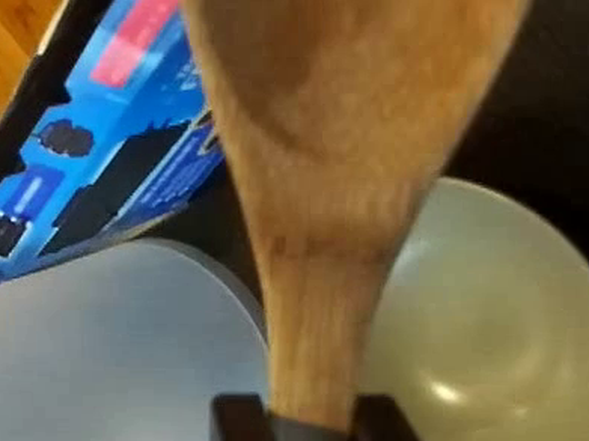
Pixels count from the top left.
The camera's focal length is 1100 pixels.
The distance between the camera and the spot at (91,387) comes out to 495 mm.
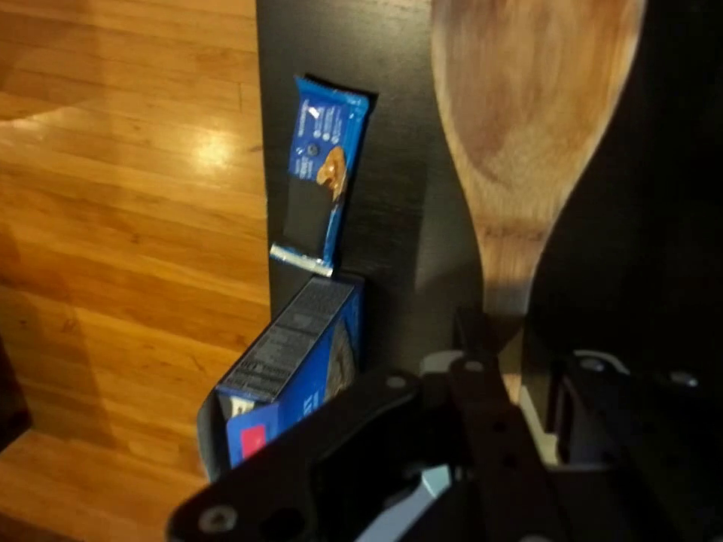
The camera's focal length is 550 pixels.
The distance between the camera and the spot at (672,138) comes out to 302 mm.
